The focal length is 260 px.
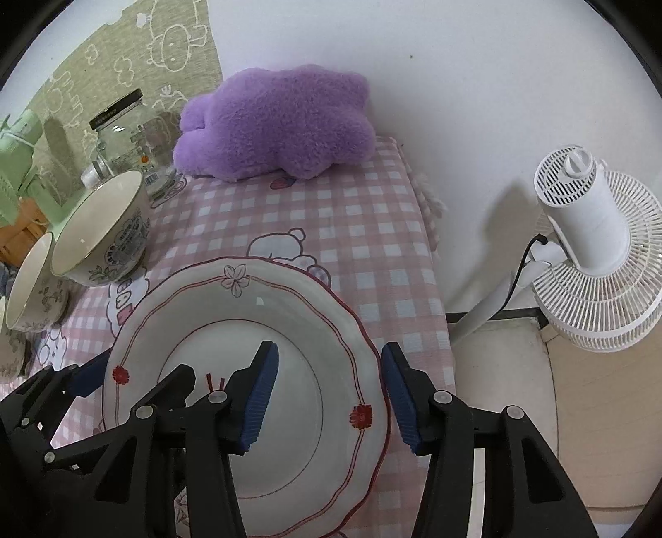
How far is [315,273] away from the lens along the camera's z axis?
18.2 centimetres

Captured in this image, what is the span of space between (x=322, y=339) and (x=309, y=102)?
203mm

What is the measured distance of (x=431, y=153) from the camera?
0.32 meters

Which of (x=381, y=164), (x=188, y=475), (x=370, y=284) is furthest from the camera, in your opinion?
(x=381, y=164)

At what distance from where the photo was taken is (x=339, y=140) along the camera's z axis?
0.21m

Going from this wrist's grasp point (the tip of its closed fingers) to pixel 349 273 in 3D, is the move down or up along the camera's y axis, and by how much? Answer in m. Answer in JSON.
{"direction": "up", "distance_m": 0.044}

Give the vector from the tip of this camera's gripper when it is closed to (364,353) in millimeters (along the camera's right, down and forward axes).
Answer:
(15, -5, -17)

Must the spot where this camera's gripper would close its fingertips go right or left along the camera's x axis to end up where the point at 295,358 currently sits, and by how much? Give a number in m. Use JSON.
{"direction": "left", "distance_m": 0.019}

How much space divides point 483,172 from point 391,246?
0.950ft

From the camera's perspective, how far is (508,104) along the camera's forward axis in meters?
0.22

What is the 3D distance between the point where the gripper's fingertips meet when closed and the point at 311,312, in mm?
24

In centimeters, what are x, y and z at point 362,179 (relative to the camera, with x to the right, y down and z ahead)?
(3.3, -10.3, 23.6)

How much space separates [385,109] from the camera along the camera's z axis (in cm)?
26.5

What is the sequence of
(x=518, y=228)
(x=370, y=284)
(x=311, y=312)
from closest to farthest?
(x=311, y=312), (x=370, y=284), (x=518, y=228)

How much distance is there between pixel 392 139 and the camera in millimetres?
290

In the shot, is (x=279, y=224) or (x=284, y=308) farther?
(x=279, y=224)

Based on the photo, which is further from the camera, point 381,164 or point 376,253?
point 381,164

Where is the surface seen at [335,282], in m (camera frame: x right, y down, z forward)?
(0.005, -0.001, 0.178)

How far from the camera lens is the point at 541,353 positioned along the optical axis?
0.78 meters

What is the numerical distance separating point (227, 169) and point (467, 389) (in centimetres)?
95.5

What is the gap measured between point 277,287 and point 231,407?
0.250 feet

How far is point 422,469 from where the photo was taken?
0.11 m

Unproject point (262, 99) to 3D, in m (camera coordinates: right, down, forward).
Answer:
(-0.061, -0.170, 0.185)

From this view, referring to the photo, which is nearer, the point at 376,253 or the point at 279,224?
the point at 376,253

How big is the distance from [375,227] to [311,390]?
0.14 meters

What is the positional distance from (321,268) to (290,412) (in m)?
0.10

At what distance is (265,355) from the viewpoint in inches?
4.07
